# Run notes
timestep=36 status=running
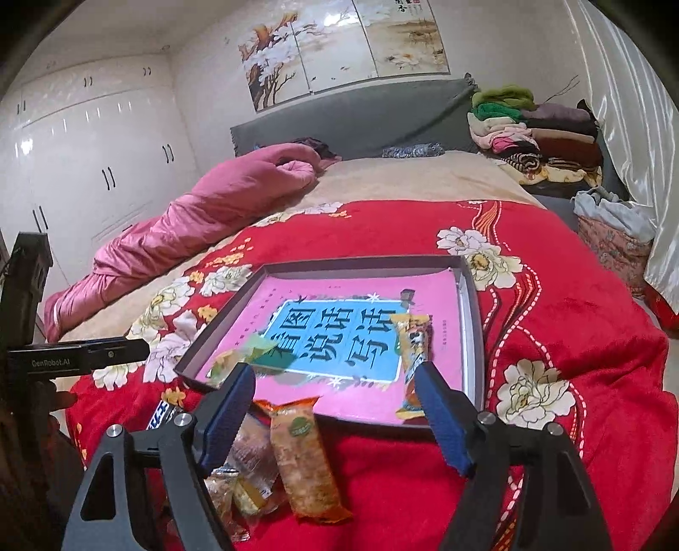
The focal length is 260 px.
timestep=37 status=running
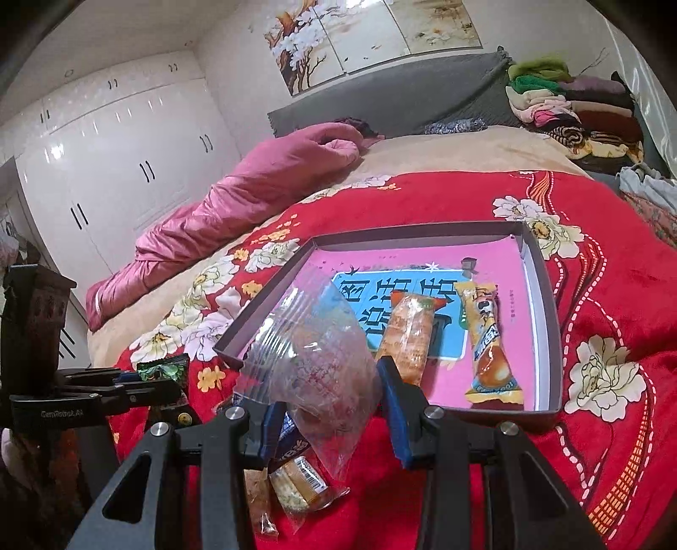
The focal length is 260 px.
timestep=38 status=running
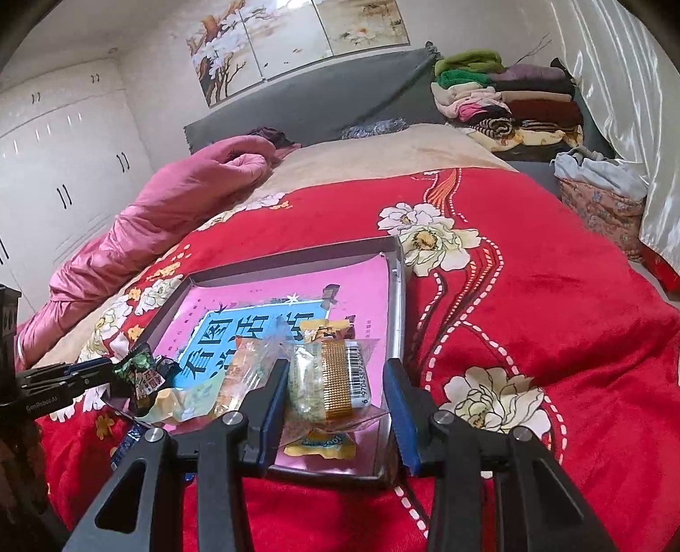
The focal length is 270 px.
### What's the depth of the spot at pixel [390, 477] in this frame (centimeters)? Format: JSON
{"answer_cm": 10.5}

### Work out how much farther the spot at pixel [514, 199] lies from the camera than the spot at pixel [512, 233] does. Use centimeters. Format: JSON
{"answer_cm": 7.7}

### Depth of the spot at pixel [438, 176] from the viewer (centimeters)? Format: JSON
{"answer_cm": 48.9}

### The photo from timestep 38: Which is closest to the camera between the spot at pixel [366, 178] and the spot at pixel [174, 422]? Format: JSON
{"answer": "spot at pixel [174, 422]"}

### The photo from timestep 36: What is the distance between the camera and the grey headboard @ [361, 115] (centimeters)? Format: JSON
{"answer_cm": 168.5}

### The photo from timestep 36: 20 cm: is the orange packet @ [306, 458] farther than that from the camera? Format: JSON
{"answer": false}

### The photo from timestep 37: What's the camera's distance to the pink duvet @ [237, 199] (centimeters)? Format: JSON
{"answer_cm": 74.1}

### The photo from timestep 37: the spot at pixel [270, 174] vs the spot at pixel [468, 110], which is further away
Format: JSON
{"answer": "spot at pixel [468, 110]"}

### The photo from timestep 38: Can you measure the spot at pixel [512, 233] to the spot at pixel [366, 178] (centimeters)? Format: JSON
{"answer_cm": 44.0}

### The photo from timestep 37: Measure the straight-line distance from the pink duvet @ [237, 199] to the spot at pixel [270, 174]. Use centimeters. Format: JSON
{"answer_cm": 13.0}

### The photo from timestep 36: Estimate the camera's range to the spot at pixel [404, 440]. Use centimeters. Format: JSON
{"answer_cm": 15.8}

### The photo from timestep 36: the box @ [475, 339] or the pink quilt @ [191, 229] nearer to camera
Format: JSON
{"answer": "box"}

